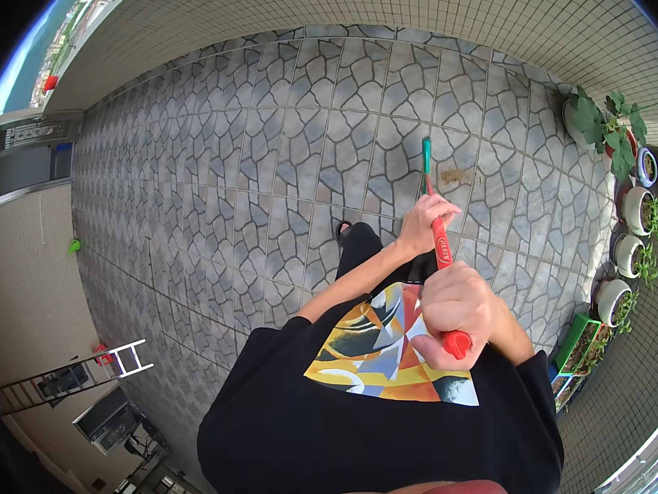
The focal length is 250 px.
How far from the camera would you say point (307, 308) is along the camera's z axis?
0.441 meters

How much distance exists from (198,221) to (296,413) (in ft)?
6.323

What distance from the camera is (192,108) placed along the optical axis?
1594 mm

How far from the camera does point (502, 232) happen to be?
48.18 inches

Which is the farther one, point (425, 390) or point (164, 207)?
point (164, 207)

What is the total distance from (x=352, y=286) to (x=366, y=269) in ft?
0.138

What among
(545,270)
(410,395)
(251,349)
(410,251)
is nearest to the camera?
(410,395)

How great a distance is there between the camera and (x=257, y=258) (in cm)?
176.1

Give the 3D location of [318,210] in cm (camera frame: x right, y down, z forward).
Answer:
(-6.8, -22.6, 156.0)

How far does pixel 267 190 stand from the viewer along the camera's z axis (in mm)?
1605

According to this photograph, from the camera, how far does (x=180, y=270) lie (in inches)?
80.43

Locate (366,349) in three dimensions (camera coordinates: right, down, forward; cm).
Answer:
(5.0, 13.8, 32.1)

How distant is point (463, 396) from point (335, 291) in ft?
0.939

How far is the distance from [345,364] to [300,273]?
1437 mm

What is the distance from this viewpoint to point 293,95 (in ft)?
4.519

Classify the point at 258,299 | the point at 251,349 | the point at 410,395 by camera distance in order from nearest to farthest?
the point at 410,395
the point at 251,349
the point at 258,299

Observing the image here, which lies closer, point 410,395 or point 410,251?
point 410,395

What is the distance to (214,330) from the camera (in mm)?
2096

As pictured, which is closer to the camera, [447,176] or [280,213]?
[447,176]

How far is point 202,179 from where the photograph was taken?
172.8cm

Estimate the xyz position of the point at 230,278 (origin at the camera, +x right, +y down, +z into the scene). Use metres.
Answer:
(-0.770, 0.234, 1.869)

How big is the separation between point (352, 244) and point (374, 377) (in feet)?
2.045

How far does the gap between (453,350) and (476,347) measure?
35mm
